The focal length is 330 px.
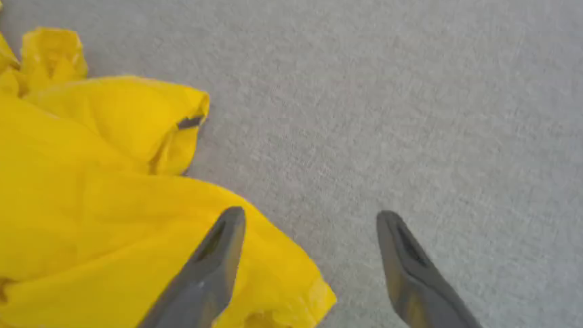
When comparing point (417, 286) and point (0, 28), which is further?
point (0, 28)

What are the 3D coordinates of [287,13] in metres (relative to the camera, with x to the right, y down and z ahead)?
(-0.002, -0.091, 0.207)

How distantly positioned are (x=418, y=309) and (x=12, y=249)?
121 mm

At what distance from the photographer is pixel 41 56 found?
170 mm

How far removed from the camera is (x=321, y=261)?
0.147 meters

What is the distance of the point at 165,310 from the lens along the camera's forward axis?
6.6 centimetres

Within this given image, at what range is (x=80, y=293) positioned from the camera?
10.9cm

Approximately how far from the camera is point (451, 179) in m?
0.161

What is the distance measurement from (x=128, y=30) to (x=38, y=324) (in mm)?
164

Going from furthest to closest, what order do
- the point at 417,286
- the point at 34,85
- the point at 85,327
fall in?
the point at 34,85
the point at 85,327
the point at 417,286

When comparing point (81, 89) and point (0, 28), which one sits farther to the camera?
point (0, 28)

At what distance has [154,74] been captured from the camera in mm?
189

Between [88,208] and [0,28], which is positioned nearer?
[88,208]

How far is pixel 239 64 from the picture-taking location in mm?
191

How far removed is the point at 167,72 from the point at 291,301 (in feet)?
0.460

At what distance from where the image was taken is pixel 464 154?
0.546ft

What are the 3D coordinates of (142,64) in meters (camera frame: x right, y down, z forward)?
(-0.084, -0.056, 0.192)

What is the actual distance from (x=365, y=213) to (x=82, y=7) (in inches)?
8.35

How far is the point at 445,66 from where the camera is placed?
0.190m

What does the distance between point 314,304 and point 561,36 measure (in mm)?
220

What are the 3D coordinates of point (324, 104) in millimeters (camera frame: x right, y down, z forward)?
(18, -32, 179)

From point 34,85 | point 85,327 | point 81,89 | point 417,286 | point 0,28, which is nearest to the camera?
point 417,286

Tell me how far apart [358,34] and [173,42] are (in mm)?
108
